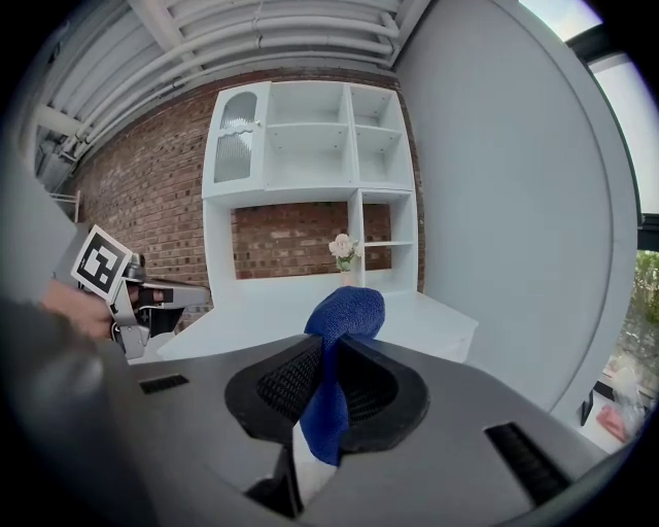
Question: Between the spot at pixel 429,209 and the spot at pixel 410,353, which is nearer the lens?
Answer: The spot at pixel 410,353 sits closer.

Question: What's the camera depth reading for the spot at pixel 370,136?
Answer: The camera is 67.2 centimeters from the spot at pixel 370,136.

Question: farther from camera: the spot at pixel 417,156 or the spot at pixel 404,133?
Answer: The farther one is the spot at pixel 417,156.

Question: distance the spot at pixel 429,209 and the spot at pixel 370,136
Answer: Straight line: 63.3 centimeters.

